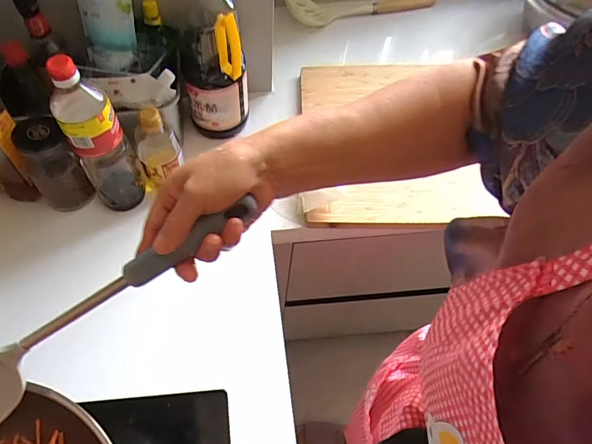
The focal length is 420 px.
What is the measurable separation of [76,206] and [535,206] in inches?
27.80

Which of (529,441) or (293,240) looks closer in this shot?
(529,441)

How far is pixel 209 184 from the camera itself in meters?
0.318

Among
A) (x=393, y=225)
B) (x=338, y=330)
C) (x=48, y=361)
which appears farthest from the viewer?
(x=338, y=330)

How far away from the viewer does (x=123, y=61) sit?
692 mm

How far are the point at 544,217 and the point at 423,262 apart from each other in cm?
68.5

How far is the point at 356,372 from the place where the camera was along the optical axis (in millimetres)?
1405

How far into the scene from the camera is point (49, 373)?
20.93 inches

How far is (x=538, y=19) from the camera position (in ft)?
3.109

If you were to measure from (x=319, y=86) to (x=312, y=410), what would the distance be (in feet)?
3.436

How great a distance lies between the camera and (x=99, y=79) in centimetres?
64.7

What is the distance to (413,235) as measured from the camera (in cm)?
79.7

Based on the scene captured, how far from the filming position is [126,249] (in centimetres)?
70.4

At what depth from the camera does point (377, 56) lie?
1.125 metres

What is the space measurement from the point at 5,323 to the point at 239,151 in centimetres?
56.1

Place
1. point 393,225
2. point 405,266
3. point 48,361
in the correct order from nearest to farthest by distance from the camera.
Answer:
1. point 48,361
2. point 393,225
3. point 405,266

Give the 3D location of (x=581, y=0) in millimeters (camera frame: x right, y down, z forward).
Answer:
(517, -402, 901)

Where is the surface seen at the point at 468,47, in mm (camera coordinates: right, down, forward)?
(413, -421, 1150)

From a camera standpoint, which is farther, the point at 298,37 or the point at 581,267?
the point at 298,37

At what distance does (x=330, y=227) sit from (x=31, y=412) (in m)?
0.499

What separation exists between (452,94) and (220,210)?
204 mm

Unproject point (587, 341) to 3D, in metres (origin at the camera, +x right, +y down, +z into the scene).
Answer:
(0.139, 0.059, 0.220)

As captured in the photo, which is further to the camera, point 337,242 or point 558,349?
point 337,242
